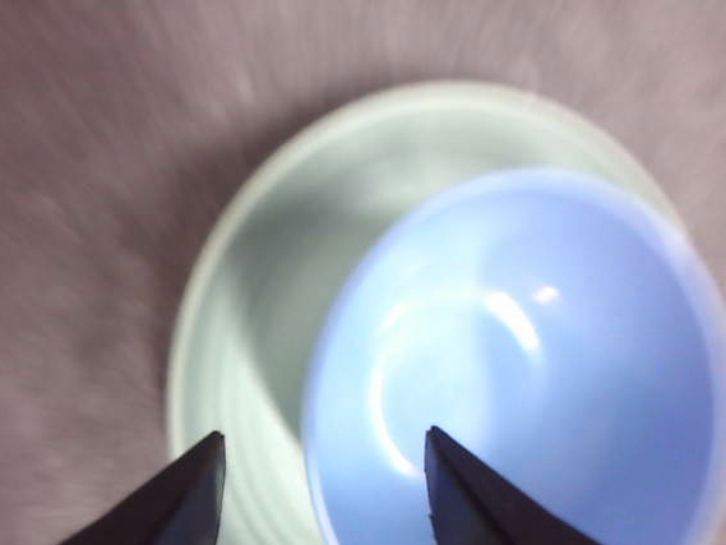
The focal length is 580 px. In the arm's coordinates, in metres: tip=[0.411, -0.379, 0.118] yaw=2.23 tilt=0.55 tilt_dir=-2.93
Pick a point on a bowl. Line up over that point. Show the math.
Bowl: pixel (523, 383)
Spot straight below the gripper: (274, 423)
Gap right in the picture ≈ 0.100 m
Gap up in the picture ≈ 0.013 m
Picture right, in the arm's axes = (cos(yaw), sin(yaw)) = (cos(2.23), sin(2.23)) = (-0.612, 0.790)
Picture up, in the arm's axes = (-sin(yaw), cos(yaw)) = (-0.790, -0.612)
Move = gap right * picture right + gap up * picture up = 0.100 * (-0.612, 0.790) + 0.013 * (-0.790, -0.612) = (-0.071, 0.071) m
Target = tip + move = (0.411, -0.379) + (-0.071, 0.071) = (0.340, -0.308) m
Length of the move = sqrt((-0.071)^2 + 0.071^2) = 0.100 m
Lined up already (within 0.02 m)? 0.100 >= 0.02, so no
